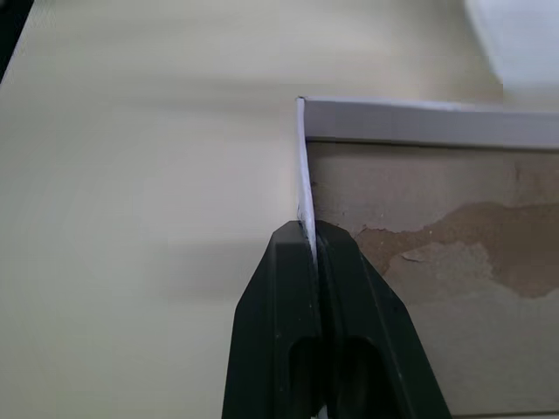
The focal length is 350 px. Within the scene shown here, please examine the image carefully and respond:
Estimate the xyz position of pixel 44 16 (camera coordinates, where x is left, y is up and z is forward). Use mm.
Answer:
(105, 88, 155)

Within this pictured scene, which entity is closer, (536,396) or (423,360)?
(423,360)

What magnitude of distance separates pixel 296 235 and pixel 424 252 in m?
0.051

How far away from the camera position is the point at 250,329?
6.0cm

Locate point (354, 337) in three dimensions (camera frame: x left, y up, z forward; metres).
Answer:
(-0.013, -0.022, 0.058)

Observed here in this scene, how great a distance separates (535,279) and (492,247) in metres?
0.017

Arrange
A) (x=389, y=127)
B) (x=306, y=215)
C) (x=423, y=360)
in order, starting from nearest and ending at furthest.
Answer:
(x=423, y=360) → (x=306, y=215) → (x=389, y=127)

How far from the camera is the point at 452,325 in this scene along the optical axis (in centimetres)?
10.1

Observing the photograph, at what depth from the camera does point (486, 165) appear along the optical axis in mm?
125

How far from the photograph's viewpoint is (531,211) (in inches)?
4.74

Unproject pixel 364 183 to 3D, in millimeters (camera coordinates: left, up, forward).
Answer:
(-30, 9, 115)

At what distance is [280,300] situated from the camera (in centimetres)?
6.3

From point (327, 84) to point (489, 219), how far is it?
0.258ft

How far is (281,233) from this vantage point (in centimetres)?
8.1

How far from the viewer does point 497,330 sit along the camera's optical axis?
102 mm

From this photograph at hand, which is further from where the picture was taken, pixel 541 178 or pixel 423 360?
pixel 541 178

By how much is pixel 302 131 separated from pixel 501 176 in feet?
0.253

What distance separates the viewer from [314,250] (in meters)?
0.076

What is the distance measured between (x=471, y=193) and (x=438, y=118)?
2.9 centimetres

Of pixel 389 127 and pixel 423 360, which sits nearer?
pixel 423 360

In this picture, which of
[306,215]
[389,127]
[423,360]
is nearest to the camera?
[423,360]

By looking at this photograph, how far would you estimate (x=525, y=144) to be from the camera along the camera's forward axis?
5.04 inches
